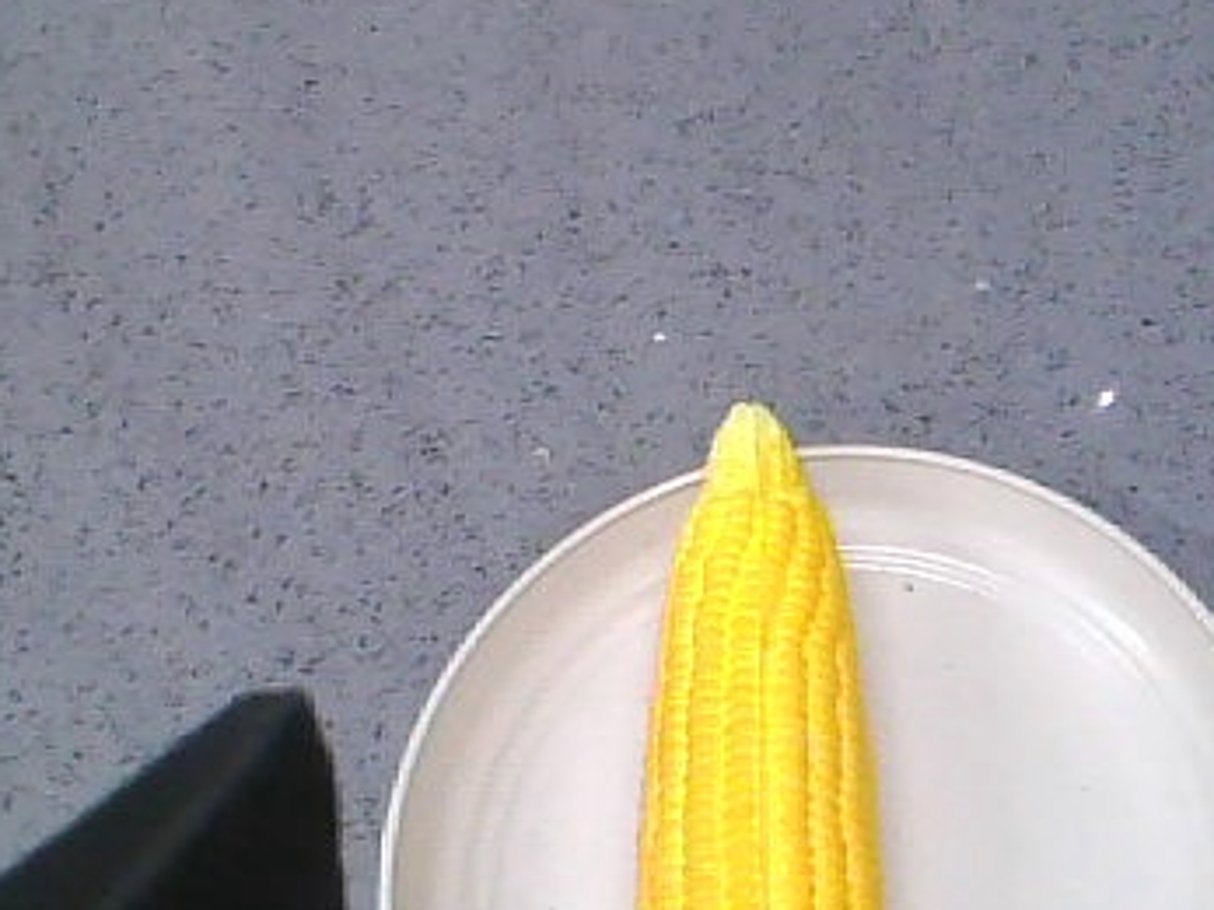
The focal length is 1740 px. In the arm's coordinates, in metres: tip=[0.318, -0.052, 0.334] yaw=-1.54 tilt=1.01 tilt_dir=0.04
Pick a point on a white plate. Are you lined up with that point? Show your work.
White plate: pixel (1089, 887)
Where the gripper would land if lowered straight down: below the image
Gap right in the image ≈ 0.050 m
Gap up in the image ≈ 0.085 m
Image right, in the arm's axes = (cos(yaw), sin(yaw)) = (cos(-1.54), sin(-1.54)) = (0.031, -1.000)
Image up, in the arm's axes = (-sin(yaw), cos(yaw)) = (1.000, 0.031)
Move = gap right · image right + gap up · image up = 0.050 · (0.031, -1.000) + 0.085 · (1.000, 0.031) = (0.087, -0.047) m
New position = tip + move = (0.318, -0.052) + (0.087, -0.047) = (0.405, -0.099) m
Distance to move = √(0.087² + (-0.047)²) = 0.099 m
Lined up (within 0.02 m)? 0.099 ≥ 0.02, so no
